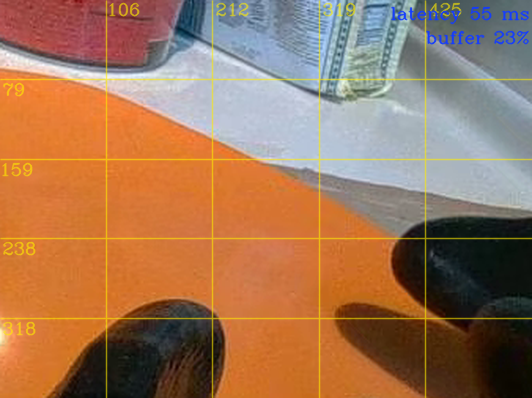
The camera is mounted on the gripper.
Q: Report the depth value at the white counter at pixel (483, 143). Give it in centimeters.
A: ~36.8 cm.
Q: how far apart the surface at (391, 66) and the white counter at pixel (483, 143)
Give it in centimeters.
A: ~8.0 cm.
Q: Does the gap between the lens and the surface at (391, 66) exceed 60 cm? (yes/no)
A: No.
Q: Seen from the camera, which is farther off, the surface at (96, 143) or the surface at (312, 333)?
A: The surface at (96, 143).
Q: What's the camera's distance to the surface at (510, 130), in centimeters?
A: ~35.9 cm.
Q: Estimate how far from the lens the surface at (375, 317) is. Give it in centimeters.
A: ~16.8 cm.
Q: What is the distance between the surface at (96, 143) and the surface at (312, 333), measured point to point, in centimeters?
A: ~10.0 cm.
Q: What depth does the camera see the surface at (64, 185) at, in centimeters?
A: ~19.2 cm.
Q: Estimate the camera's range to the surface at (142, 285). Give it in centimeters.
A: ~16.3 cm.
